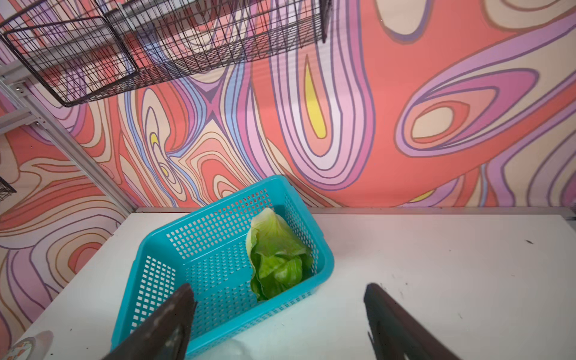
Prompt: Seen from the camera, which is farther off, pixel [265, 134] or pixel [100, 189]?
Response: Pixel [100, 189]

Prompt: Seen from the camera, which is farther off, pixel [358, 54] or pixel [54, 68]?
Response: Pixel [54, 68]

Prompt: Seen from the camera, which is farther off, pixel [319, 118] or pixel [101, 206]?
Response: Pixel [101, 206]

